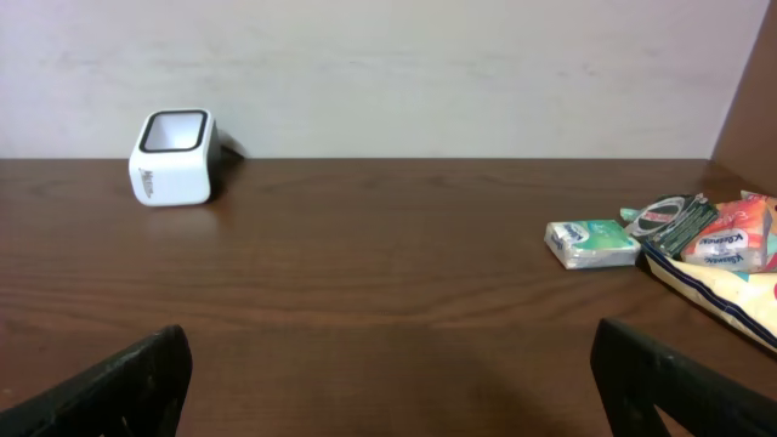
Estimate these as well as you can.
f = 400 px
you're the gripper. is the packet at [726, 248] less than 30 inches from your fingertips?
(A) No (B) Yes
(B) Yes
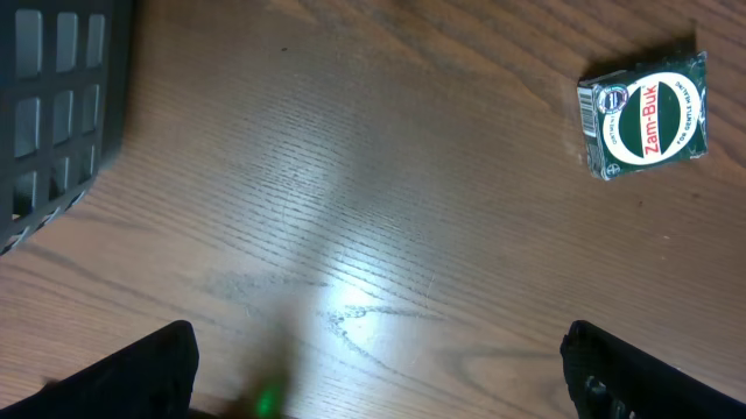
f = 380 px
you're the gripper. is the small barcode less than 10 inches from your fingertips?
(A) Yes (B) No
(A) Yes
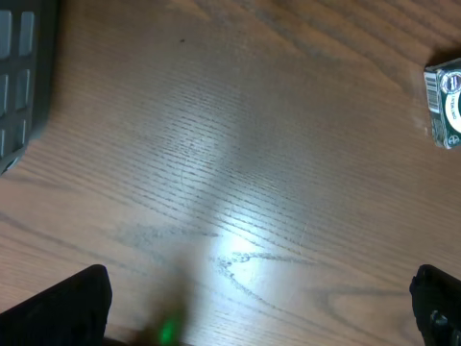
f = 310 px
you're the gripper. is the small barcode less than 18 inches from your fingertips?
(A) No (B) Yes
(B) Yes
